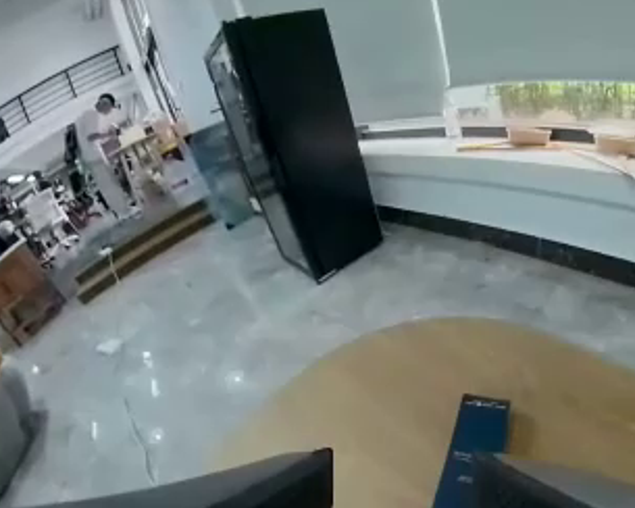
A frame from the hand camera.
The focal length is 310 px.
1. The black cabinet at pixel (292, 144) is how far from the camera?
Around 1192 mm
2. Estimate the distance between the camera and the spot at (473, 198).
Around 1147 mm
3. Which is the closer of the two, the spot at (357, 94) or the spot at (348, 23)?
The spot at (348, 23)
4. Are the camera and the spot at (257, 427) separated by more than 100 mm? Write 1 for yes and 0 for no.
1
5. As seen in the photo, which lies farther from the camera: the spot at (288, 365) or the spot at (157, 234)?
The spot at (157, 234)
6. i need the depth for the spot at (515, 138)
Around 1016 mm
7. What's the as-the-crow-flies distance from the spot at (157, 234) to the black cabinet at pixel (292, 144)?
Around 2390 mm
